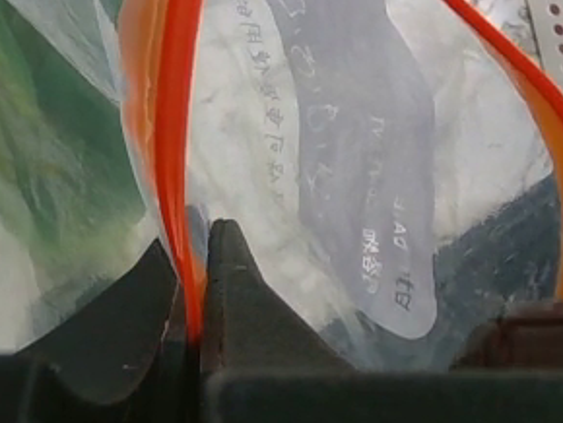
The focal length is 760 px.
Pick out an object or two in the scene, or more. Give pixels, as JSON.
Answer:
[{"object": "leafy green vegetable", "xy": [0, 113]}, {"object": "zip-top bag", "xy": [329, 113]}, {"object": "zipper", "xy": [175, 16]}]

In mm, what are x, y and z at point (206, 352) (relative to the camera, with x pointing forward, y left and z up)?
(84, 8, -15)

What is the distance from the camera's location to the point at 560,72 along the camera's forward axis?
0.542 m

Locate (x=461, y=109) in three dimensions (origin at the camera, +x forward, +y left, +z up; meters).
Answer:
(0.500, -0.117, 0.067)

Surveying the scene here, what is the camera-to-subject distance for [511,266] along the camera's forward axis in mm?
558

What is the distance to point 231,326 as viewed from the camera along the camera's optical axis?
9.0cm

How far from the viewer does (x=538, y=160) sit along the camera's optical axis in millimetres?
561

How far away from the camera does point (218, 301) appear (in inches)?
3.91

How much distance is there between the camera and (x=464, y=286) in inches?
20.82

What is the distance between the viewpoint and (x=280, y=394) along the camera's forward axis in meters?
0.034

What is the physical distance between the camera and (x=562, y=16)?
1.675ft
